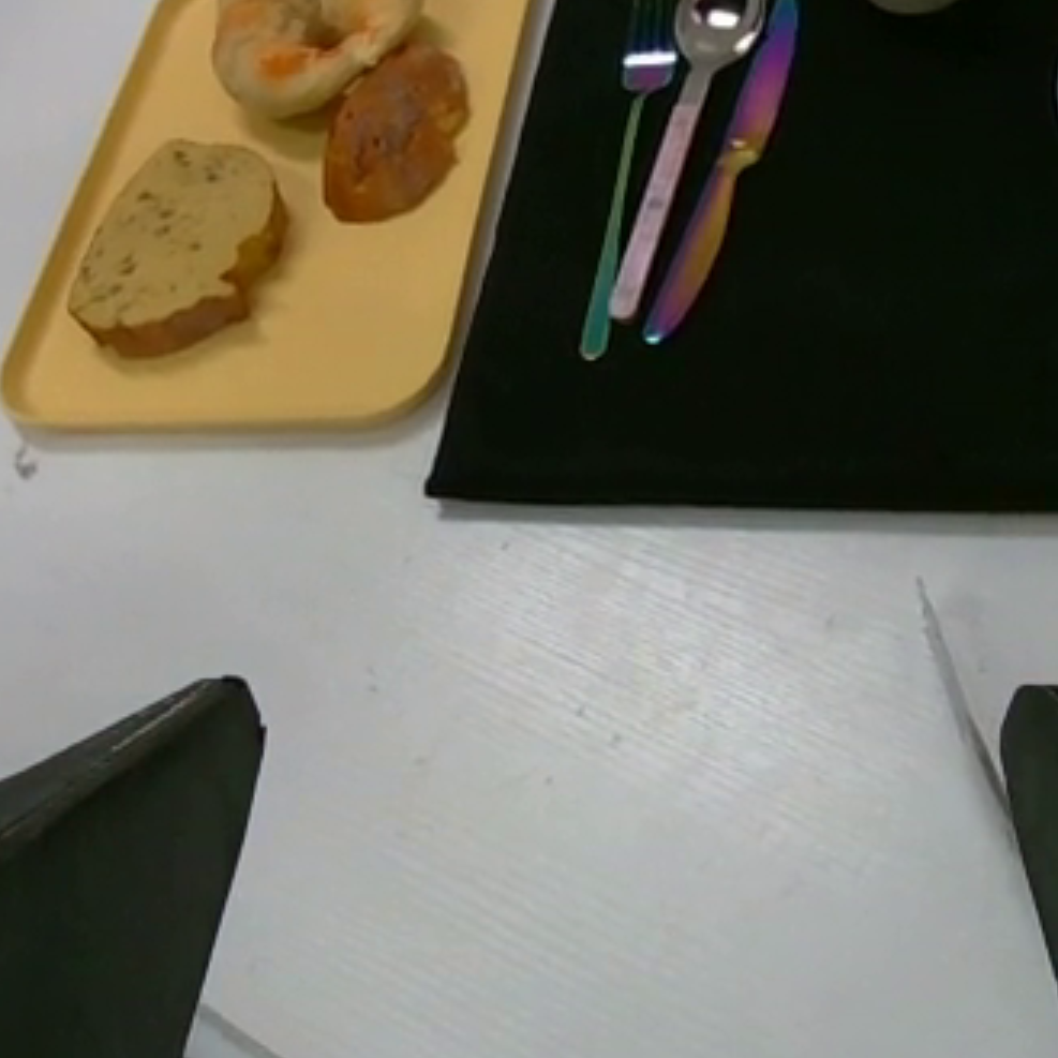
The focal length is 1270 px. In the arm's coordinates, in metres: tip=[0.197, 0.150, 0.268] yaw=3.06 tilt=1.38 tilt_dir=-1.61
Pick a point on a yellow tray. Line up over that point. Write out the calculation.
Yellow tray: at (345, 342)
Where the gripper would land: (818, 1041)
Gap right in the picture: about -0.185 m
Gap up in the picture: about 0.290 m
Picture right, in the arm's axes = (cos(yaw), sin(yaw)) = (cos(3.06), sin(3.06)) = (-0.997, 0.082)
Picture up, in the arm's axes = (-sin(yaw), cos(yaw)) = (-0.082, -0.997)
Move = gap right * picture right + gap up * picture up = -0.185 * (-0.997, 0.082) + 0.290 * (-0.082, -0.997) = (0.161, -0.304) m
Goal = tip + move = (0.197, 0.150) + (0.161, -0.304) = (0.358, -0.154) m
Length of the move = sqrt(0.161^2 + (-0.304)^2) = 0.344 m
Already lined up (within 0.02 m)? 0.344 >= 0.02, so no
